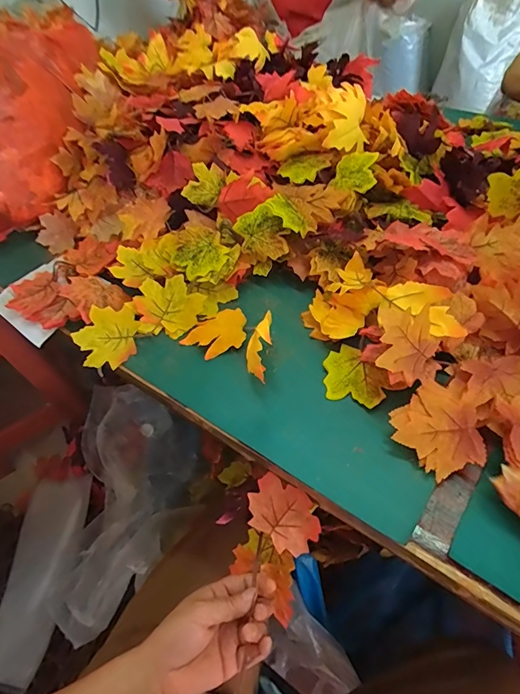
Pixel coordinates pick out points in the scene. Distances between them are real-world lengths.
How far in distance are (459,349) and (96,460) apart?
2.553 feet

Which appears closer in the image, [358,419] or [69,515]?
[358,419]

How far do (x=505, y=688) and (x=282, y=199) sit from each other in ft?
2.257

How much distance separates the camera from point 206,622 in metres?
0.379

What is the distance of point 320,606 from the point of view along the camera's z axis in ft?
2.061

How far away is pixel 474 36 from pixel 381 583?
2564 mm

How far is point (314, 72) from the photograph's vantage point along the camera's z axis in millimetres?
863

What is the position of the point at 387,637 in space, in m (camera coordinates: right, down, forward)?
(0.227, 0.519, 0.727)

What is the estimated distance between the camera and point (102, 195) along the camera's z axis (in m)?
0.681

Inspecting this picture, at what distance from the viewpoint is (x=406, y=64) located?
2354 millimetres

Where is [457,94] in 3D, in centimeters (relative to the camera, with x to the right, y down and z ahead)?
(108.2, -138.8, 223.7)

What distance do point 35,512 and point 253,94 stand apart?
1.100 m

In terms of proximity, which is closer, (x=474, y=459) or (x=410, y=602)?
(x=474, y=459)

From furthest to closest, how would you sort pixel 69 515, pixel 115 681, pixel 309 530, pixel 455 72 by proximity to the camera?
pixel 455 72 > pixel 69 515 > pixel 309 530 > pixel 115 681

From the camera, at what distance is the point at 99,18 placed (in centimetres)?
140.1

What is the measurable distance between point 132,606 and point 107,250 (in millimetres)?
540

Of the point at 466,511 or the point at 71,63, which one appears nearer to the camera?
the point at 466,511

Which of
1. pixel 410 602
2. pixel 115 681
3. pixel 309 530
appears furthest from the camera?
pixel 410 602

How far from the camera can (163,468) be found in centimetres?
94.6

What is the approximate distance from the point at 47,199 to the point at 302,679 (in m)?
0.902

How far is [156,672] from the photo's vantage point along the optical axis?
14.19 inches

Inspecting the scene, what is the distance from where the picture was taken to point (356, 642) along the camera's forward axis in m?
0.699

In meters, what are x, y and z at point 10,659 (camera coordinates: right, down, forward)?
(-0.479, 0.598, 0.780)
